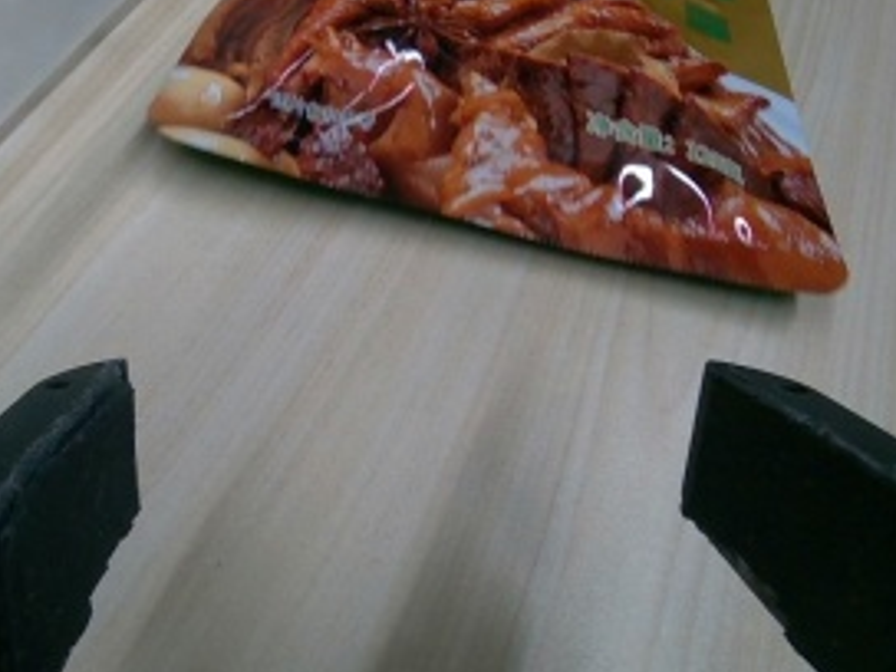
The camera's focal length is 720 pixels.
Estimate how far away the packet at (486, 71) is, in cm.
18.5
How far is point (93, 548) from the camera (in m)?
0.078
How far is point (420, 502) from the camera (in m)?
0.133
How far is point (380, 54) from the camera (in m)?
0.170
